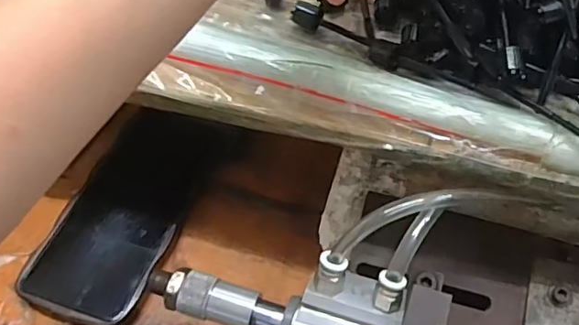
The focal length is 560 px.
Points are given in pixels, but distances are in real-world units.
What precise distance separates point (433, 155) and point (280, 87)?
8.9cm

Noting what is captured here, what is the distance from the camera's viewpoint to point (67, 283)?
0.384 metres

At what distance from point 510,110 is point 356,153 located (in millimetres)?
129

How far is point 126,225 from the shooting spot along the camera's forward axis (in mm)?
405

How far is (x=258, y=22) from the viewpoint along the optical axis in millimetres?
337

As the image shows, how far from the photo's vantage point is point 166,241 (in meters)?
0.397

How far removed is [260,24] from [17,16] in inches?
6.98

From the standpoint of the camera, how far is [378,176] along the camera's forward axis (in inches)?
14.83

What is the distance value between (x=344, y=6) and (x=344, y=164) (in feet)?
0.349

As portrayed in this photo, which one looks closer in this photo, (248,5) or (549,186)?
(549,186)

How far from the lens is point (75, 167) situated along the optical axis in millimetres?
448

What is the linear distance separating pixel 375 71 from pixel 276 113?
0.058m

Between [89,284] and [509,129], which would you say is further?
[89,284]

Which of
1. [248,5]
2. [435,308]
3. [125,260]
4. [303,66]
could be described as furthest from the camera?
[125,260]

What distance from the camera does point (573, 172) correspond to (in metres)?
0.268

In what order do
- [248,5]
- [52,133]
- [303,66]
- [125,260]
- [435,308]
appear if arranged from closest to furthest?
[52,133], [435,308], [303,66], [248,5], [125,260]

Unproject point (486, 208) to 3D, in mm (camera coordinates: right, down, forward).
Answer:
(129, 30, 358)

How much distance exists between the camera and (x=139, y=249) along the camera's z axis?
0.395 m

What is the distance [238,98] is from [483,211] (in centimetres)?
17.5

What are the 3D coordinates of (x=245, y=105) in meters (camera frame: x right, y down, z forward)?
(-0.023, -0.031, 0.307)

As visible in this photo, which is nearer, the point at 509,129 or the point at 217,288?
the point at 509,129

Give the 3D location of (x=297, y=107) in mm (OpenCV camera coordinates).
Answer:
(5, -30, 301)

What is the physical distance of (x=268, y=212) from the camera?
1.386ft
